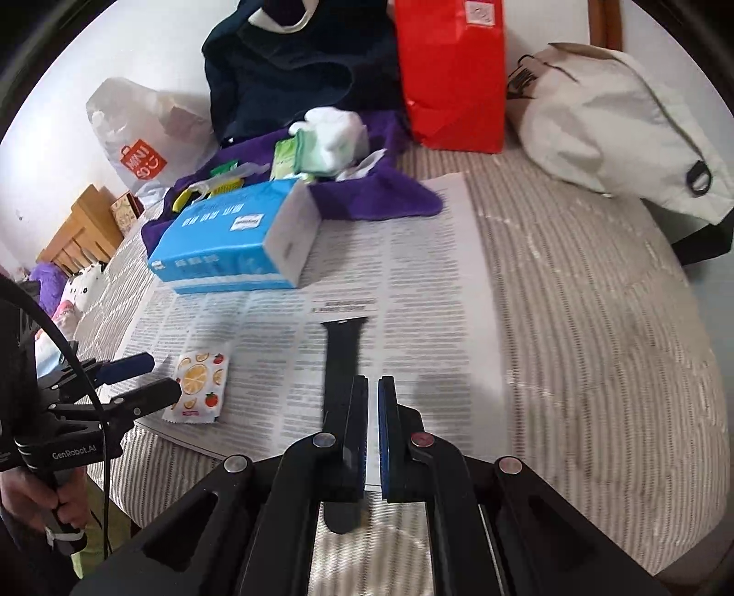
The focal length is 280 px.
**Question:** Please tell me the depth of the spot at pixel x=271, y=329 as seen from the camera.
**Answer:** 20.1 cm

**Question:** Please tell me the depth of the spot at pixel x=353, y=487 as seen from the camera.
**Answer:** 6.5 cm

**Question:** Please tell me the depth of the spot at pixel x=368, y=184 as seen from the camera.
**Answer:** 22.4 cm

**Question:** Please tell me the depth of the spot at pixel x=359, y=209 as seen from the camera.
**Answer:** 23.8 cm

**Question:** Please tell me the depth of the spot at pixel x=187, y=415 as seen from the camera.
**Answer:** 17.1 cm

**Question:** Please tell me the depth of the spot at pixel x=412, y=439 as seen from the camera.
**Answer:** 7.8 cm

